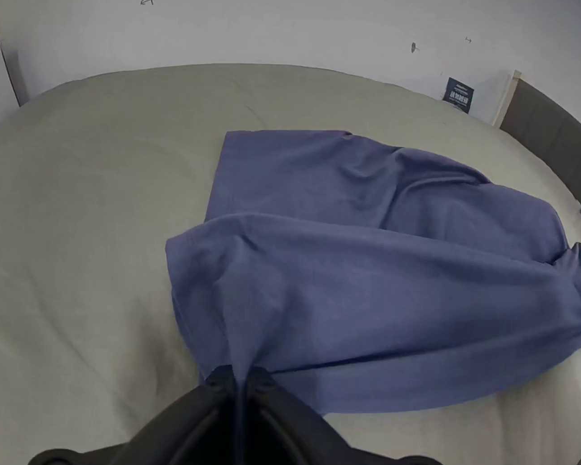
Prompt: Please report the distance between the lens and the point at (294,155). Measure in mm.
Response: approximately 254 mm

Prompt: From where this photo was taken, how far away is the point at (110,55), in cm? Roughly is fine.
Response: approximately 64 cm

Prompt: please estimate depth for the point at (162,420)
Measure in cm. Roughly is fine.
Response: approximately 6 cm

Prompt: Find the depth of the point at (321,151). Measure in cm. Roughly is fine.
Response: approximately 26 cm

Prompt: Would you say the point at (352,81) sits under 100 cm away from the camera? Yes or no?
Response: yes

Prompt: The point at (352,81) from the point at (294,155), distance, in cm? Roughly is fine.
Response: approximately 65 cm

